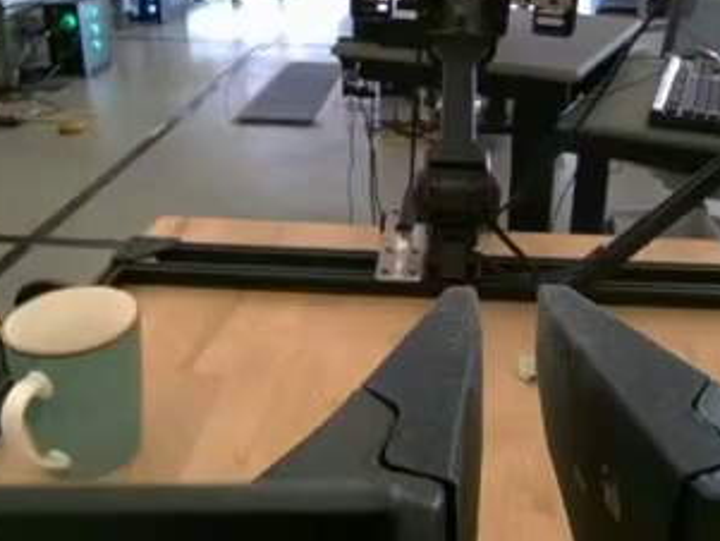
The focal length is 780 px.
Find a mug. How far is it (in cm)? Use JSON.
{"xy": [70, 417], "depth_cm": 54.4}
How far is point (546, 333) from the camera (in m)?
0.097
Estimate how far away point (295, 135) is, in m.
3.945
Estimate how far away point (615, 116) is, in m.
1.280
